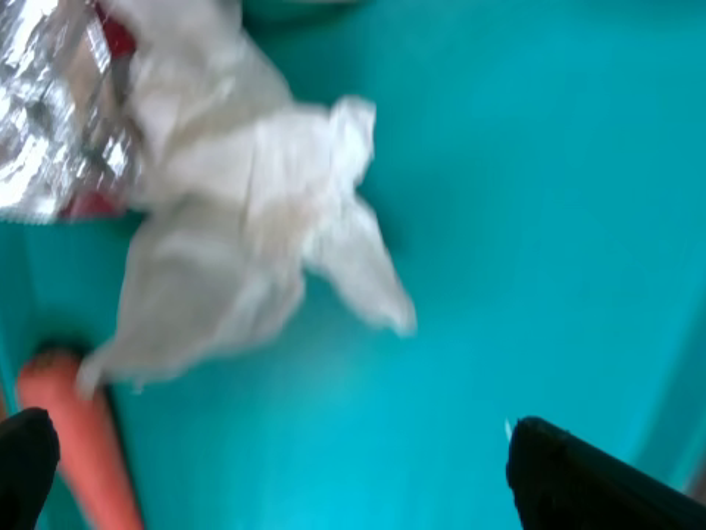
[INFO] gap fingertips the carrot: 14.9 cm
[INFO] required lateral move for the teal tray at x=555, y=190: right
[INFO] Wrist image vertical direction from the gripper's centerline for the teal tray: up
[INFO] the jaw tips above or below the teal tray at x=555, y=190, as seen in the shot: below
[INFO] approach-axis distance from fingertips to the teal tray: 9.8 cm
